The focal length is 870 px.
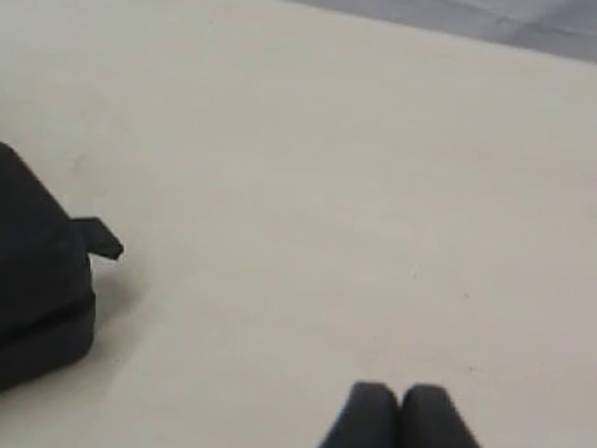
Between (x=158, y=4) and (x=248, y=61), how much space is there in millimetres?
105

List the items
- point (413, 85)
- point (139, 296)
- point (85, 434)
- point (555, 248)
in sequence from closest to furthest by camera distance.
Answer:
point (85, 434) < point (139, 296) < point (555, 248) < point (413, 85)

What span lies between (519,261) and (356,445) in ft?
1.15

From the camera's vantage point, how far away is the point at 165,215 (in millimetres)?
442

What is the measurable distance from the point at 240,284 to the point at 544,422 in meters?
0.15

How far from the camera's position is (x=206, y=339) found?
373mm

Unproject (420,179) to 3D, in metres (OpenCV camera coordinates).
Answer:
(0.068, -0.025, 0.484)

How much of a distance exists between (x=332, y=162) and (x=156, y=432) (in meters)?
0.21

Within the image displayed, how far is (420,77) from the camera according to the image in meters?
0.59

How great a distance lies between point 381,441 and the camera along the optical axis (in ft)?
0.32

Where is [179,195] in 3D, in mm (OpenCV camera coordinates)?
(-61, -15, 457)

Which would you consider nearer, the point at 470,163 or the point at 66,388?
the point at 66,388

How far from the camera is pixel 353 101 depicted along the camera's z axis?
55.1 centimetres

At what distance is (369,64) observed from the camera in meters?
0.60

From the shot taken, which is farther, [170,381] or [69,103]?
[69,103]

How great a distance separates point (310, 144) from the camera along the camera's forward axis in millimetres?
505

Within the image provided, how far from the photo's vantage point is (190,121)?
519 millimetres

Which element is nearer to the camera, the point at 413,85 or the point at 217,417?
the point at 217,417

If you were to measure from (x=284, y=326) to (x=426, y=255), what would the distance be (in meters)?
0.09

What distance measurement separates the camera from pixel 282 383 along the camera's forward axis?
0.35m

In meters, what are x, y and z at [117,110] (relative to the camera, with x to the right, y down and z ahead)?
(-0.105, -0.066, 0.524)

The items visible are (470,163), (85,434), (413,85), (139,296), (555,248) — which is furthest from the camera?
(413,85)

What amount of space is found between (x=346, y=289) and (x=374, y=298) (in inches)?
0.55
